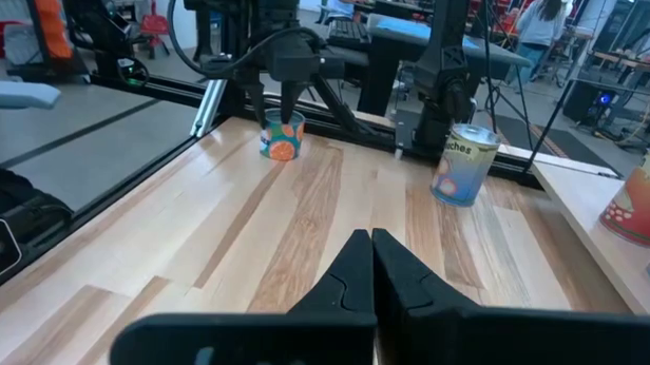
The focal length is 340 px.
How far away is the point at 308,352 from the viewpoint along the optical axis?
36 mm

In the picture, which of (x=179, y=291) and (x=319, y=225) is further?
(x=319, y=225)

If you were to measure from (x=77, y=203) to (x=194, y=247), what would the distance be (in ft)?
4.65

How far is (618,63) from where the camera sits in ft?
11.42

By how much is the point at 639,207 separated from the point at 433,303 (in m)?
0.46

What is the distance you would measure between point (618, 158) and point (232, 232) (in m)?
3.81

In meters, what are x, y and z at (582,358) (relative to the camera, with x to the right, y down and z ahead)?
(0.027, 0.019, 0.035)

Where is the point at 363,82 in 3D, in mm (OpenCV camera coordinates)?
(117, -300, 1035)

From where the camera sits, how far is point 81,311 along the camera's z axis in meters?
0.26

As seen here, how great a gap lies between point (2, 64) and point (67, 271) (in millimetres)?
3546

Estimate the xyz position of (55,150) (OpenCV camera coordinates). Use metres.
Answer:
(-1.432, -0.171, 1.827)

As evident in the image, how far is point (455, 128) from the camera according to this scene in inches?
18.52

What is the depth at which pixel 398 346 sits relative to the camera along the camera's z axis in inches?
2.77

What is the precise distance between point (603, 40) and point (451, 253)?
4.49 meters

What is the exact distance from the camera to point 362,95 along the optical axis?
1.05m

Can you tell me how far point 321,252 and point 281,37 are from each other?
0.26 metres

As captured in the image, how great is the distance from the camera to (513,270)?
1.258 ft

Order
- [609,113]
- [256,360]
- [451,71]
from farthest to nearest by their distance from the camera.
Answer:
1. [609,113]
2. [451,71]
3. [256,360]

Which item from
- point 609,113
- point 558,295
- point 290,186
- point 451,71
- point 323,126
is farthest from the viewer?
point 609,113

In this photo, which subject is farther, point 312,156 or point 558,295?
point 312,156

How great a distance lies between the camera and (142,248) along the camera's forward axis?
328 millimetres

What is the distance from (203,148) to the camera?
52.0 cm

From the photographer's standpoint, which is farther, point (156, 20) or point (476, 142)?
point (156, 20)
